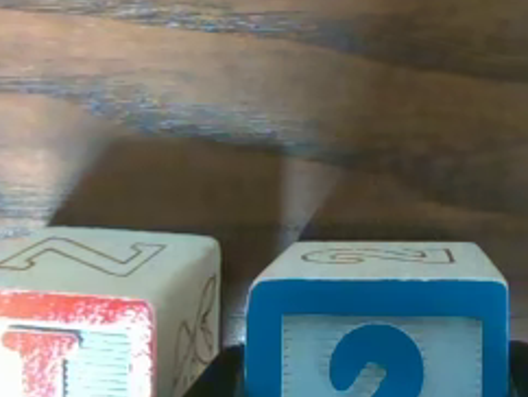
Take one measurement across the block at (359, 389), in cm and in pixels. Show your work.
True size ≈ 2.9 cm
Edge pixels: (247, 389), (507, 389)
Size in pixels = 507 − 247 = 260 px
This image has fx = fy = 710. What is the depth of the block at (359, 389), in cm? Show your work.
Depth = focal length × true size / size in pixels = 710 × 2.9 / 260 = 7.9 cm
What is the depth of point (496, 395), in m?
0.080
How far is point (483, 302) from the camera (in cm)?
8.1
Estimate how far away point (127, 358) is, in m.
0.084
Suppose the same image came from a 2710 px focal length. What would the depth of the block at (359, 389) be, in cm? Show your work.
Depth = focal length × true size / size in pixels = 2710 × 2.9 / 260 = 30.2 cm
